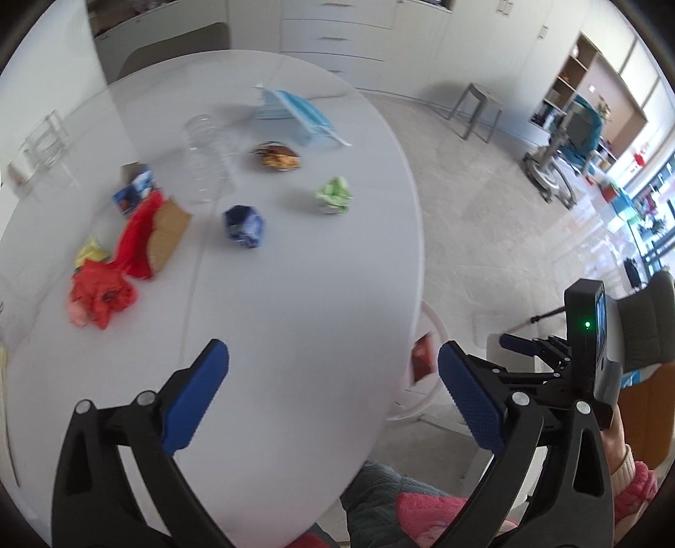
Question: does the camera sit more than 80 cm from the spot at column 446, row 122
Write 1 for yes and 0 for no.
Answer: 1

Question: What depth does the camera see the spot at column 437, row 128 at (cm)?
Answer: 168.9

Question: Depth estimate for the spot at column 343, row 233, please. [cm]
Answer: 27.6

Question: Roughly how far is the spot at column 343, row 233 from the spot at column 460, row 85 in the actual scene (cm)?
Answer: 228.7

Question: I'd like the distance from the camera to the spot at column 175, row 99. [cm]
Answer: 38.3

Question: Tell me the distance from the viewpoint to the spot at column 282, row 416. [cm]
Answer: 19.7

